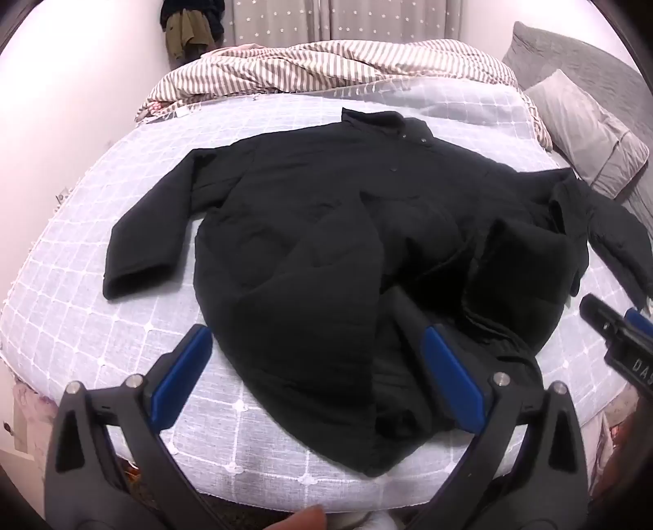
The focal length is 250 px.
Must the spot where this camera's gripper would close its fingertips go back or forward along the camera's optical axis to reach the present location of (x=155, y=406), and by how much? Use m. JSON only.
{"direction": "back", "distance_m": 0.074}

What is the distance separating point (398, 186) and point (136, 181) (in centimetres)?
56.3

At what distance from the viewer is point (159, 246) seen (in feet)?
0.914

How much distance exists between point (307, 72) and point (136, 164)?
0.613m

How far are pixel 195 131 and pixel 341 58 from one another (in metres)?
0.525

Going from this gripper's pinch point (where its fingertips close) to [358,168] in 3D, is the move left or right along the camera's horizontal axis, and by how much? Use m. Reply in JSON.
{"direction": "right", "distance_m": 0.066}

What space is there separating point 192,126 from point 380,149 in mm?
565

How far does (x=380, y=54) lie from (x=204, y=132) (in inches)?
24.12

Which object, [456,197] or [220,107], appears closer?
[456,197]

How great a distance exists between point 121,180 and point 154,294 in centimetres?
42.2

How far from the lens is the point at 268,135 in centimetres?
46.4

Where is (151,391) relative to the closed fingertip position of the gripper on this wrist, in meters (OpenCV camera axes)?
(-0.055, 0.009, -0.070)

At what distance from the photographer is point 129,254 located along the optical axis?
0.881 feet

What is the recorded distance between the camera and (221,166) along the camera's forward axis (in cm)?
40.3

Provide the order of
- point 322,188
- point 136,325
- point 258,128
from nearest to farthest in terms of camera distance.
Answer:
1. point 136,325
2. point 322,188
3. point 258,128

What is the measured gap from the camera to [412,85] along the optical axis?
0.615 metres

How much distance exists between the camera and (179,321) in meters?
0.255

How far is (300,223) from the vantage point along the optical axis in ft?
1.068

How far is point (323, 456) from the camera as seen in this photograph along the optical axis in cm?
16.6

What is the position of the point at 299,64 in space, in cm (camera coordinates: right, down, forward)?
(-6.2, -65.6, 66.0)

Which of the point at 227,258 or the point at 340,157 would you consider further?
the point at 340,157

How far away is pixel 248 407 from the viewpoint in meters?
0.195

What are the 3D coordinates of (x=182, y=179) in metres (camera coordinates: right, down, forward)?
(-0.221, -0.129, 0.351)

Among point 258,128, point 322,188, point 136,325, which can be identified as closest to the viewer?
point 136,325

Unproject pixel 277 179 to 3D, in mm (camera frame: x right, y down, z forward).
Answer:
(-64, -125, 378)

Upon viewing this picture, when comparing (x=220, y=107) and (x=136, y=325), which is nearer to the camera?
(x=136, y=325)

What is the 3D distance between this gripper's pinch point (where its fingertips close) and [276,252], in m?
0.182
